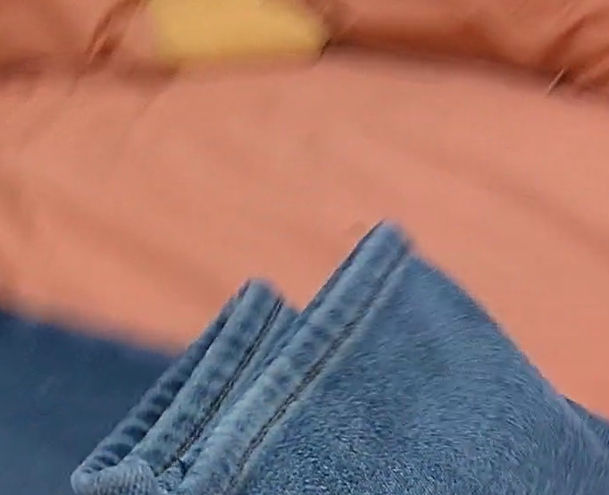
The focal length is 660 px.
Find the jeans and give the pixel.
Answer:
(423, 423)

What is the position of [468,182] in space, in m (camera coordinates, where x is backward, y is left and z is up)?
(-0.550, -0.139, 0.057)

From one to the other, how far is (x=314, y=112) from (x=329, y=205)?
0.541ft

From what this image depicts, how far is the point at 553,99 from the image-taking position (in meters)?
0.70

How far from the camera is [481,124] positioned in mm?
635

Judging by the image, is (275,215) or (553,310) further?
(275,215)

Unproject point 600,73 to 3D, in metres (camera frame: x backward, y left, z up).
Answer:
(-0.709, -0.350, 0.212)

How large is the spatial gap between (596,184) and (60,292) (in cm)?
46.0

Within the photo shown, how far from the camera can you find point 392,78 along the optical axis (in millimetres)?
717

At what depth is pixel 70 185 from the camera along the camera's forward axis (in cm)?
54.8

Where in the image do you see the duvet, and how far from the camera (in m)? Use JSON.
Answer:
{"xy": [254, 163], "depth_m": 0.571}

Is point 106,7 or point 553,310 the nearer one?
point 553,310

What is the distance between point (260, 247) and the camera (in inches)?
18.80

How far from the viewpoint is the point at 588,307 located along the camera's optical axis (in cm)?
43.5

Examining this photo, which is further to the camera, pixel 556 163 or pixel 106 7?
pixel 106 7

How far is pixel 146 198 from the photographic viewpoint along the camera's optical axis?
0.53 metres

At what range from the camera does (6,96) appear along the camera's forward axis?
28.47 inches

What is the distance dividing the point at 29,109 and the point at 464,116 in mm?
458

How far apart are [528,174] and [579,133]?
124 mm
